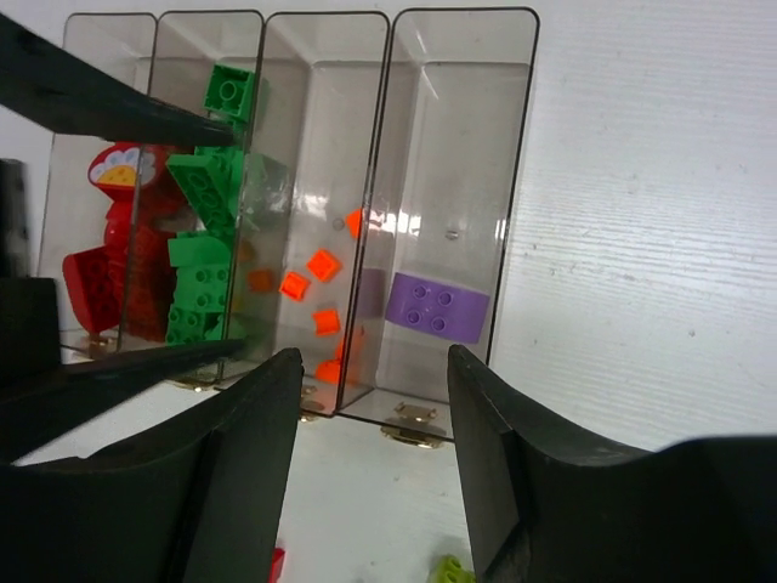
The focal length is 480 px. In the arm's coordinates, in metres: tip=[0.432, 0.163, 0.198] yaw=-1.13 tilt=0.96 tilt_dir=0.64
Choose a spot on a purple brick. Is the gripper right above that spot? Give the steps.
Purple brick: pixel (443, 310)
Going straight down, the gripper lands at: (457, 338)
Error right in the image ≈ -0.004 m
Error up in the image ≈ 0.019 m
Image right, in the arm's axes = (cos(yaw), sin(yaw)) = (cos(-1.13), sin(-1.13)) = (0.427, -0.904)
Image up, in the arm's axes = (-sin(yaw), cos(yaw)) = (0.904, 0.427)
Move = error right * image right + error up * image up = -0.004 * (0.427, -0.904) + 0.019 * (0.904, 0.427) = (0.015, 0.012) m
New position = tip + move = (0.432, 0.163) + (0.015, 0.012) = (0.447, 0.175) m
Distance to move = sqrt(0.015^2 + 0.012^2) = 0.019 m
Lined up (within 0.02 m)? 0.019 < 0.02, so yes
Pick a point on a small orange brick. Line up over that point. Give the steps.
Small orange brick: pixel (324, 266)
Going straight down, the gripper lands at: (457, 338)
Error right in the image ≈ -0.084 m
Error up in the image ≈ 0.049 m
Image right, in the arm's axes = (cos(yaw), sin(yaw)) = (cos(-1.13), sin(-1.13)) = (0.427, -0.904)
Image up, in the arm's axes = (-sin(yaw), cos(yaw)) = (0.904, 0.427)
Move = error right * image right + error up * image up = -0.084 * (0.427, -0.904) + 0.049 * (0.904, 0.427) = (0.008, 0.097) m
New position = tip + move = (0.432, 0.163) + (0.008, 0.097) = (0.440, 0.260) m
Distance to move = sqrt(0.008^2 + 0.097^2) = 0.097 m
Lined up already (within 0.02 m)? 0.097 >= 0.02, so no
